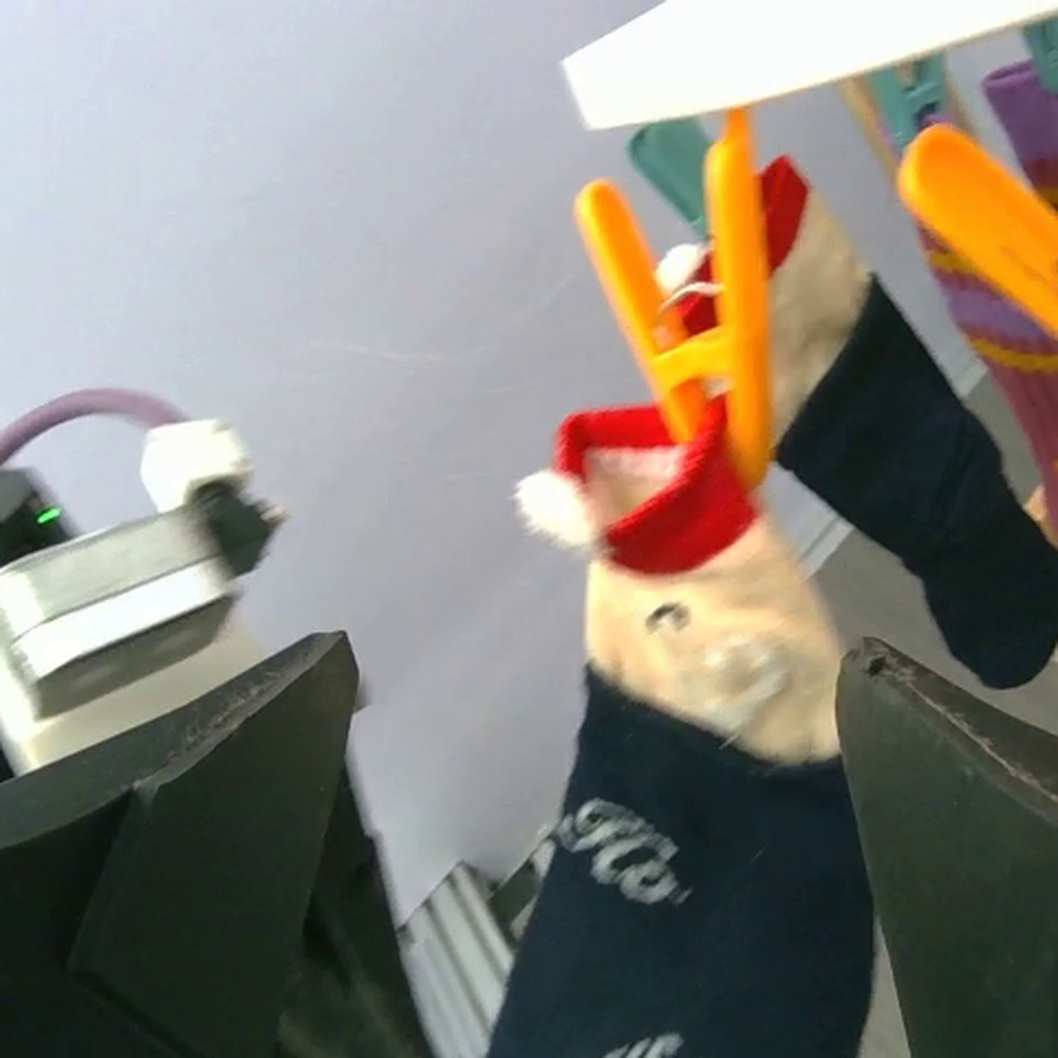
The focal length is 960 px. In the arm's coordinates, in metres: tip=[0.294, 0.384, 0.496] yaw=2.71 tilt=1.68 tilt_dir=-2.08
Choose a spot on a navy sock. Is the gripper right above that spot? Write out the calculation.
Navy sock: pixel (697, 946)
Going straight down, the gripper lands at: (816, 863)
Offset right in the picture: about -0.029 m
Offset up in the picture: about -0.009 m
Picture right, in the arm's axes = (cos(yaw), sin(yaw)) = (cos(2.71), sin(2.71)) = (-0.908, 0.418)
Picture up, in the arm's axes = (-sin(yaw), cos(yaw)) = (-0.418, -0.908)
Move = offset right * picture right + offset up * picture up = -0.029 * (-0.908, 0.418) + (-0.009) * (-0.418, -0.908) = (0.030, -0.004) m
Goal = tip + move = (0.294, 0.384) + (0.030, -0.004) = (0.324, 0.380) m
Distance to move = sqrt(0.030^2 + (-0.004)^2) = 0.030 m
Lined up (within 0.02 m)? 0.030 >= 0.02, so no
